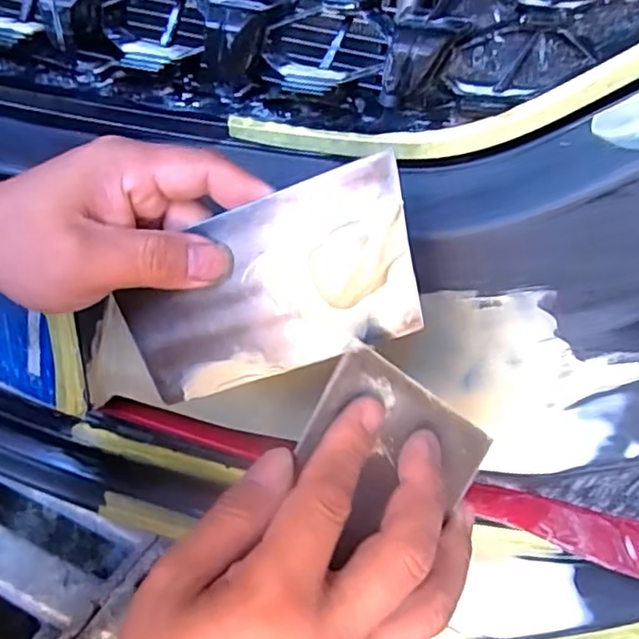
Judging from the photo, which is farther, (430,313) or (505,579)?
(505,579)

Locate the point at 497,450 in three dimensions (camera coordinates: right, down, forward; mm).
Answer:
(105, 78, 358)

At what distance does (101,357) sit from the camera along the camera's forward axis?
38.1 cm

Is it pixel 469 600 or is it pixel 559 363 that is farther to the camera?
pixel 469 600

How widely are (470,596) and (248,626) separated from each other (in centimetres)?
32.4

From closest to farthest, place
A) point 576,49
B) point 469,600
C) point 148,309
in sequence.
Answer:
point 148,309
point 576,49
point 469,600

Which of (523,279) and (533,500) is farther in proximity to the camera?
(533,500)

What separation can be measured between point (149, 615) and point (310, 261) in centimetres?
14.2

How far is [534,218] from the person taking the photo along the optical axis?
0.957 feet

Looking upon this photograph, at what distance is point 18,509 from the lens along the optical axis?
1085mm

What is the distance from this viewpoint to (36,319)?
0.37 metres

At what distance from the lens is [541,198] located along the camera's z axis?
11.43 inches

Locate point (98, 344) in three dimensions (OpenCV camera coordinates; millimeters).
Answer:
(-139, 15, 379)

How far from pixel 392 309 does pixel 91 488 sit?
370mm

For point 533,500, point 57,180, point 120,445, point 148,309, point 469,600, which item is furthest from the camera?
point 120,445

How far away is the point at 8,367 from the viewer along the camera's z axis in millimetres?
398

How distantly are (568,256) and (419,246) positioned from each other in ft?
0.24

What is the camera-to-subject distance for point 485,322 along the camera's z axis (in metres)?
0.33

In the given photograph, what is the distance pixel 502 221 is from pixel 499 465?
6.07 inches

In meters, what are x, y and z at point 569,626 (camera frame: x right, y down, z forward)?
(0.191, 0.234, 0.461)

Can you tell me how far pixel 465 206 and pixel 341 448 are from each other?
0.15 m

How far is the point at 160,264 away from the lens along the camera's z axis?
0.24m

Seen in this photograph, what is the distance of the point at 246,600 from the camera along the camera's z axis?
0.624ft
